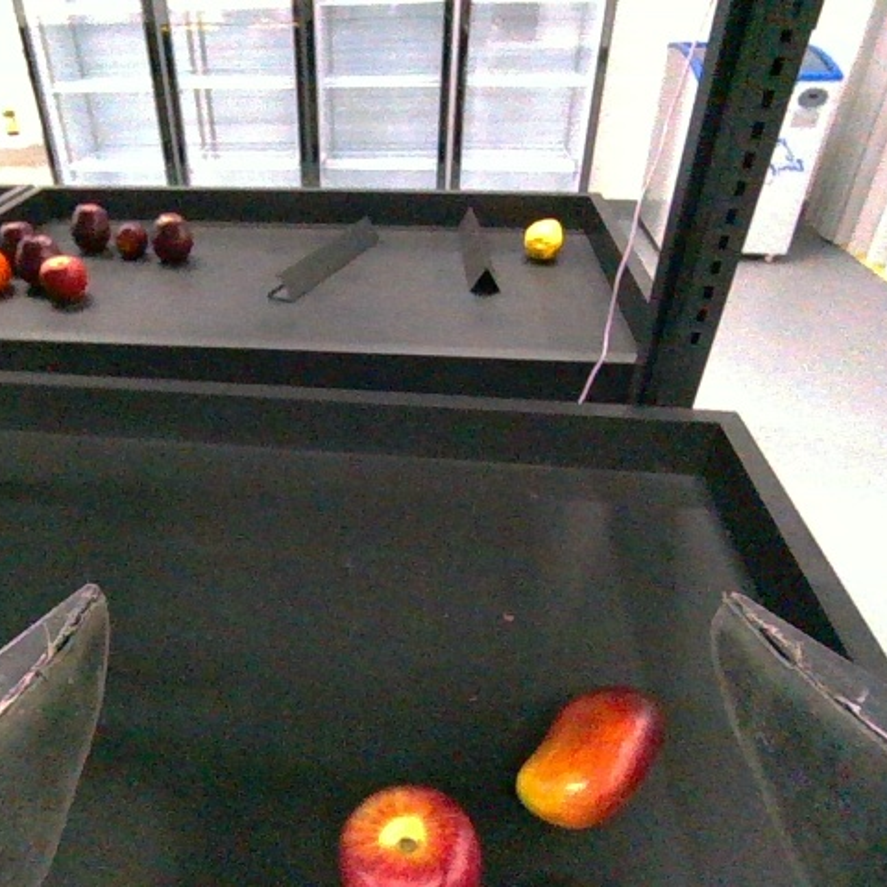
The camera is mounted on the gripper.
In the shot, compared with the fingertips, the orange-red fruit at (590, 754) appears lower.
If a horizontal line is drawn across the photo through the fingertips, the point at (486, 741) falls below it.
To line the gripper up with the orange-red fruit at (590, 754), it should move 14 cm right and 32 cm down.
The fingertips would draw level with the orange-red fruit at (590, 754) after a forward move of 23 cm.
